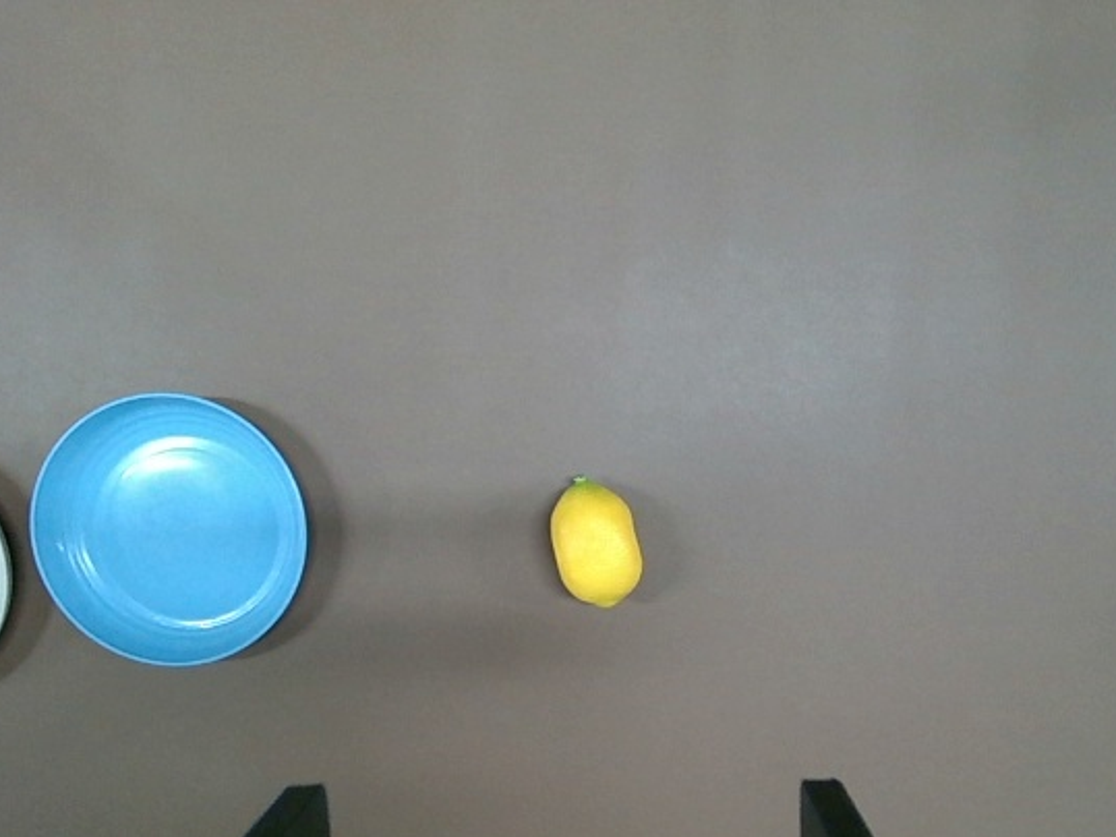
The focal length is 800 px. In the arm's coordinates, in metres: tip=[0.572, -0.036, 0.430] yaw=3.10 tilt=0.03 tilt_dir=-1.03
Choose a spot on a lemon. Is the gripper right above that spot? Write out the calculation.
Lemon: pixel (599, 558)
Going straight down, the gripper lands at: (608, 537)
Error right in the picture ≈ -0.005 m
Error up in the picture ≈ -0.014 m
Picture right, in the arm's axes = (cos(yaw), sin(yaw)) = (cos(3.10), sin(3.10)) = (-0.999, 0.042)
Picture up, in the arm's axes = (-sin(yaw), cos(yaw)) = (-0.042, -0.999)
Move = error right × picture right + error up × picture up = -0.005 × (-0.999, 0.042) + (-0.014) × (-0.042, -0.999) = (0.006, 0.014) m
New position = tip + move = (0.572, -0.036) + (0.006, 0.014) = (0.578, -0.022) m
Length of the move = √(0.006² + 0.014²) = 0.015 m
Lined up (within 0.02 m)? 0.015 < 0.02, so yes
